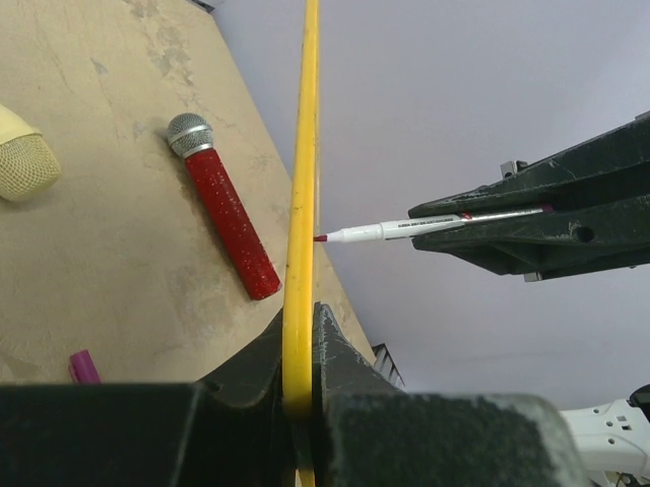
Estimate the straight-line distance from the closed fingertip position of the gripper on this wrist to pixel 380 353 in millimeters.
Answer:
655

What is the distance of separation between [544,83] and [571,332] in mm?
415

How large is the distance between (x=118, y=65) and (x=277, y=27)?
0.370 meters

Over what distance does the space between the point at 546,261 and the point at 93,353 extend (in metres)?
0.312

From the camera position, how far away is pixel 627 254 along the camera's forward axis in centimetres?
20.9

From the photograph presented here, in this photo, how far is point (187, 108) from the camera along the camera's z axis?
52.0cm

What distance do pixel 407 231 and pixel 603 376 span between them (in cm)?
67.7

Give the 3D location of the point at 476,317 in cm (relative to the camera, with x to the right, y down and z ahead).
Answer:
(26.5, 12.8, 72.0)

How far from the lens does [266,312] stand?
0.496m

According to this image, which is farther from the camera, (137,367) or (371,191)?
(371,191)

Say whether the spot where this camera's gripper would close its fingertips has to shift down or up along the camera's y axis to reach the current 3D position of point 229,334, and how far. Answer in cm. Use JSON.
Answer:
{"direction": "down", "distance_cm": 6.9}

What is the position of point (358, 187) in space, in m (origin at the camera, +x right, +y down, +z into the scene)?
(0.049, -0.110, 0.730)

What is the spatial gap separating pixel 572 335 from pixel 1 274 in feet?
2.529

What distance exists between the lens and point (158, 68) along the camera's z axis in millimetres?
500

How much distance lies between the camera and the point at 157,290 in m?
0.362

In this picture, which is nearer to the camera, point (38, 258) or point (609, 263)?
point (609, 263)

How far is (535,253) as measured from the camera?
8.88 inches

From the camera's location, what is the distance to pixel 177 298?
0.378 m

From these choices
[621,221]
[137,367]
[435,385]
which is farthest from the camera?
[435,385]

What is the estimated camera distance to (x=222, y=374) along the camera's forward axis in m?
0.081

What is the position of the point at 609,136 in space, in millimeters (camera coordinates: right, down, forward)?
(137, -55, 193)

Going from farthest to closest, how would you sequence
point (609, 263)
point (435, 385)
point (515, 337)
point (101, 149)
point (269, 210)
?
point (435, 385), point (515, 337), point (269, 210), point (101, 149), point (609, 263)

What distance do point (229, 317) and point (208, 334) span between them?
40mm

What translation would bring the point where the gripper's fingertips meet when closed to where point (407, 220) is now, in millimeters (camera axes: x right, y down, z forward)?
(49, -38, 65)

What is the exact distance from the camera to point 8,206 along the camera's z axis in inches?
10.82

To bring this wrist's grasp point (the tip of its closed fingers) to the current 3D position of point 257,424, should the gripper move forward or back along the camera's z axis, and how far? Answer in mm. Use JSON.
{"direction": "back", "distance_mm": 94}

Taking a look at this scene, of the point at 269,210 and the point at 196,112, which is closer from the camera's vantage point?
the point at 196,112
